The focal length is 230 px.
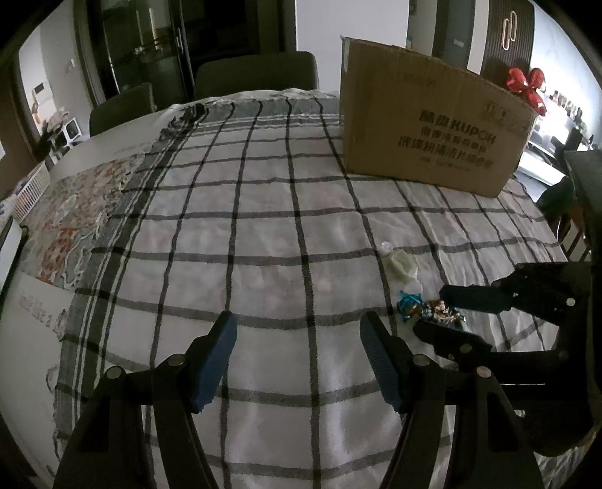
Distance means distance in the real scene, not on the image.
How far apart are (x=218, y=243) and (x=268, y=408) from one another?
13.8 centimetres

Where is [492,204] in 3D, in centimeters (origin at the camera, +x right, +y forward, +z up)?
(26.3, 22.5, 6.9)

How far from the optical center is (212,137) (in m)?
0.326

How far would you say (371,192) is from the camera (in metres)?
0.229

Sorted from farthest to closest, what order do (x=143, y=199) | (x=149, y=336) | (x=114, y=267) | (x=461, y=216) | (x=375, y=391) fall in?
1. (x=143, y=199)
2. (x=461, y=216)
3. (x=114, y=267)
4. (x=149, y=336)
5. (x=375, y=391)

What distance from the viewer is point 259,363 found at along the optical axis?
0.137 metres

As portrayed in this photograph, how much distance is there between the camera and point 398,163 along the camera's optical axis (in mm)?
224

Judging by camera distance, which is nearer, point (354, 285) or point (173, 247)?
point (354, 285)

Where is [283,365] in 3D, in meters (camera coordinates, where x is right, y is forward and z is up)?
(-0.010, 0.136, -0.069)

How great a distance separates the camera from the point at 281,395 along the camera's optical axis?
124mm

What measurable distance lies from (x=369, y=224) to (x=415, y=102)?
129 millimetres

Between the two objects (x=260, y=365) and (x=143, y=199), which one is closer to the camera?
(x=260, y=365)

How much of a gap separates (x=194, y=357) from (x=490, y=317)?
0.215 metres

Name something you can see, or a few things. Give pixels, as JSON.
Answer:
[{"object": "wooden chair", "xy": [575, 225]}, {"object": "floral cloth", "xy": [71, 222]}]

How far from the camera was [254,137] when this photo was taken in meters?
0.312

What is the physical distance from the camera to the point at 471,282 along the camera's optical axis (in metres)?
0.164

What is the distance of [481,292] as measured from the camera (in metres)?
0.115

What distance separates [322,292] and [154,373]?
124 millimetres
